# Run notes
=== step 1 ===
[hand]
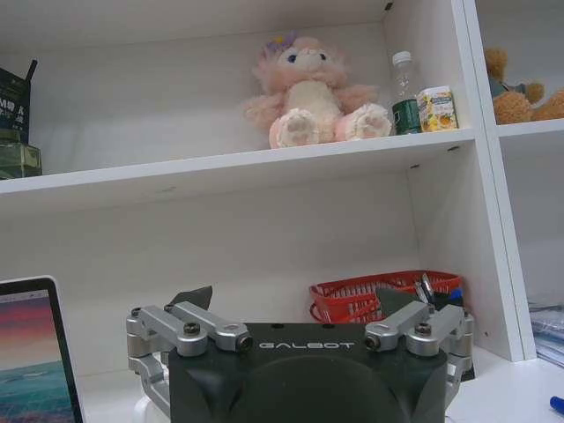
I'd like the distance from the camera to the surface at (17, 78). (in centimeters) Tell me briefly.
67.4 cm.

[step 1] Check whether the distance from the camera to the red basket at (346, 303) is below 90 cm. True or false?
true

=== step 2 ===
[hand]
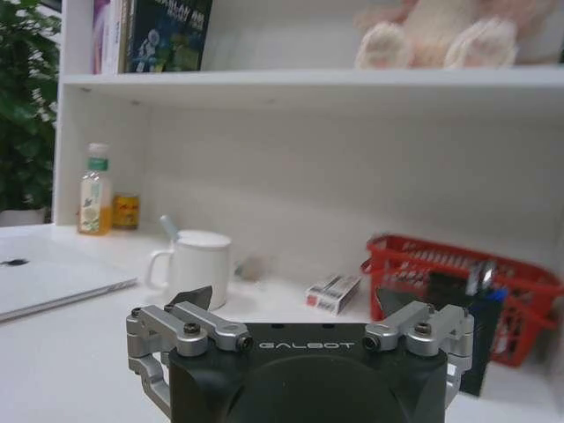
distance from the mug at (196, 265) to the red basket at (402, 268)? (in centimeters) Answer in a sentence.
They're about 28.0 cm apart.

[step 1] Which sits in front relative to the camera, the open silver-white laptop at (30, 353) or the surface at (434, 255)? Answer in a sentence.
The closer one is the open silver-white laptop at (30, 353).

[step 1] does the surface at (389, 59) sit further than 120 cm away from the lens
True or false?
false

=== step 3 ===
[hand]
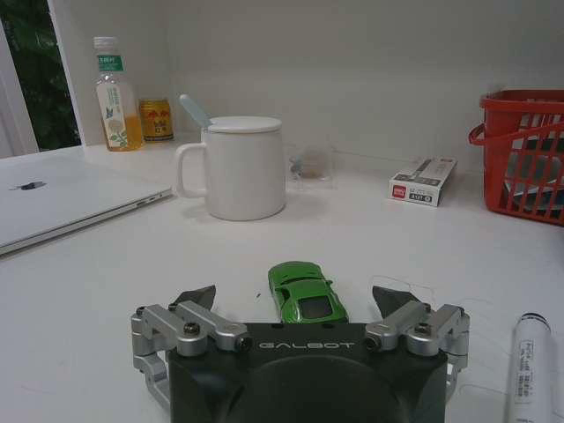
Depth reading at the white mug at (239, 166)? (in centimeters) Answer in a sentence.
That's 33.7 cm.

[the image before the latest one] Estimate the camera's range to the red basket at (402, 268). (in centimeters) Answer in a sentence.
The red basket at (402, 268) sits about 47.2 cm away.

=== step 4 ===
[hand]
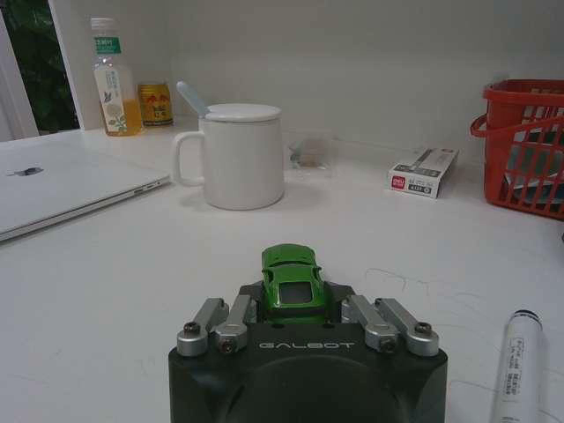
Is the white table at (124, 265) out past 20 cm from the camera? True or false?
true

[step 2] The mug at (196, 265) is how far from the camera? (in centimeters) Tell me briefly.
46.5 cm from the camera.

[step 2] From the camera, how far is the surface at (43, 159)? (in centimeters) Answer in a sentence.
The camera is 236.0 cm from the surface at (43, 159).

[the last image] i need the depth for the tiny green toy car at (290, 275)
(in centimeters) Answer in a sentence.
It's 20.3 cm away.

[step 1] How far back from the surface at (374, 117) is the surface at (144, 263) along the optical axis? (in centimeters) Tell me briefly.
17.5 cm behind.

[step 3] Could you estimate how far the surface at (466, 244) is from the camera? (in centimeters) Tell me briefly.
Somewhere near 30.4 cm.

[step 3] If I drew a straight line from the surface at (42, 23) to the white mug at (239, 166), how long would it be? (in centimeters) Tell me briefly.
Around 242.3 cm, point to point.

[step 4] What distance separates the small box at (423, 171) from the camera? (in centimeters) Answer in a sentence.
The depth is 39.4 cm.

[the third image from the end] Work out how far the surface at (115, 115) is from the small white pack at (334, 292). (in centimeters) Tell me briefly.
Approximately 71.7 cm.

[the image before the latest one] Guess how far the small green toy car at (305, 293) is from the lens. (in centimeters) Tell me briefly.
Depth: 20.4 cm.

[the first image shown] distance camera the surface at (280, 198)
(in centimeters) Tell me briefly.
72.3 cm, roughly.

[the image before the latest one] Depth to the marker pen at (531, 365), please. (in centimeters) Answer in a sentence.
The marker pen at (531, 365) sits about 16.8 cm away.

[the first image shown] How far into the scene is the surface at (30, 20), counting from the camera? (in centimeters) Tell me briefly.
Somewhere near 62.3 cm.

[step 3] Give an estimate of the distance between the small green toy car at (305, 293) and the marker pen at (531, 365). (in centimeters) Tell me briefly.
Around 11.6 cm, point to point.

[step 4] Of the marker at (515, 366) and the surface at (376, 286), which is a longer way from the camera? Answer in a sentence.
The more distant is the surface at (376, 286).

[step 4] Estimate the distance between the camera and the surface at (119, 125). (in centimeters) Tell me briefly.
Looks like 65.6 cm.

